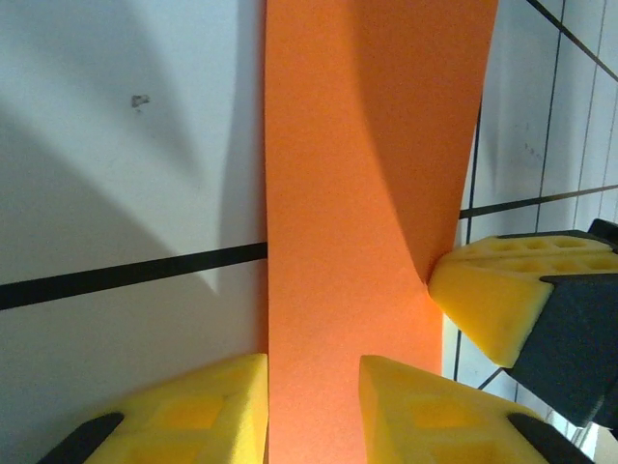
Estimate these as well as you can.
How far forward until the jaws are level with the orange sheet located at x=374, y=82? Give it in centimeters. 4.8 cm
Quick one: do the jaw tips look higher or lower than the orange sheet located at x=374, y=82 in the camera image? Lower
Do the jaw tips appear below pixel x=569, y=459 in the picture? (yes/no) No
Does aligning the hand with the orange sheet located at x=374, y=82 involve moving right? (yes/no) Yes
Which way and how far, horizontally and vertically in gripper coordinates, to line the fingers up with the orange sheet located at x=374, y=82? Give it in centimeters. Right: 1.7 cm and up: 6.3 cm
